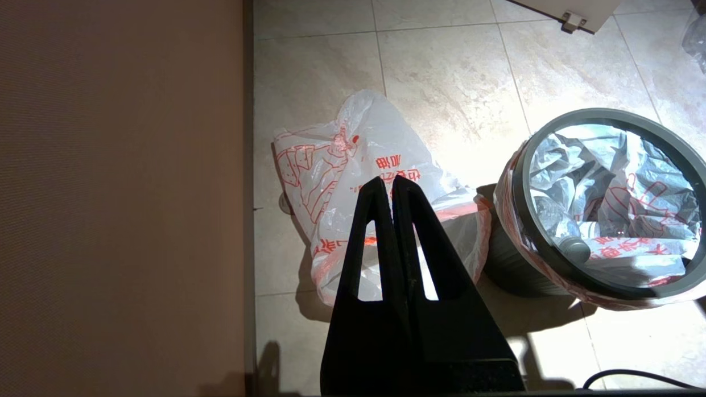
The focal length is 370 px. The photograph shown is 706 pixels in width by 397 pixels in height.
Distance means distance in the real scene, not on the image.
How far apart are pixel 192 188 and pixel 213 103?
16.6 cm

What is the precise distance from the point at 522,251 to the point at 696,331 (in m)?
0.493

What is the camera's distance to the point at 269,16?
917mm

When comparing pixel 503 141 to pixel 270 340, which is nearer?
pixel 270 340

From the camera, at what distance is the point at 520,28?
3.030ft

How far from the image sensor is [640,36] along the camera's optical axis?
913 mm

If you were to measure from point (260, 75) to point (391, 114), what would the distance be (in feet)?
1.127

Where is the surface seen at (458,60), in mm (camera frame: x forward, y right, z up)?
(884, 251, 329)

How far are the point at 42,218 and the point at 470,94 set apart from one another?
2.717ft

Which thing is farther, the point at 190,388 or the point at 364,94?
the point at 364,94

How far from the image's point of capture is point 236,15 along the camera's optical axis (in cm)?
75.9

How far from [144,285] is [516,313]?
1.999ft

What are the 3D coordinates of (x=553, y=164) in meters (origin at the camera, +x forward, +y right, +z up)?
(0.492, 0.268, 0.046)

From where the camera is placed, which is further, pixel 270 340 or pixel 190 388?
pixel 270 340

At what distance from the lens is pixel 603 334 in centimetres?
64.5

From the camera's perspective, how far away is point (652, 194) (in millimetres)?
478

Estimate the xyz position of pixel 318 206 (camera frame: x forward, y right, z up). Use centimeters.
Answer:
(59.7, -5.7, -1.3)

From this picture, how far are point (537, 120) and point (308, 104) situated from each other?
513mm

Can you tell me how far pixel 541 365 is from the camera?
62.1 cm

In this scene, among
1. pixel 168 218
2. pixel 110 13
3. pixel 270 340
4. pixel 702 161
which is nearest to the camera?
pixel 110 13

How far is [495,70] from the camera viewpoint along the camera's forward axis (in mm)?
872

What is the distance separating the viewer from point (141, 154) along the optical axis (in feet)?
0.922

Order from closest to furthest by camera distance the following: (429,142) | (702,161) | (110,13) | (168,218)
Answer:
(110,13)
(168,218)
(702,161)
(429,142)
